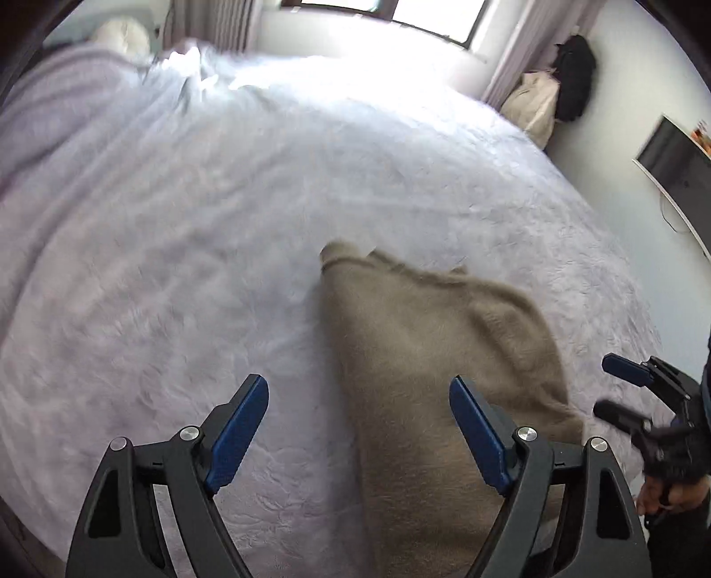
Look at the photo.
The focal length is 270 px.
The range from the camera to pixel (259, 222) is 11.7 in.
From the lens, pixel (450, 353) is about 8.4 in away.
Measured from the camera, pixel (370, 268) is 10.1 in away.
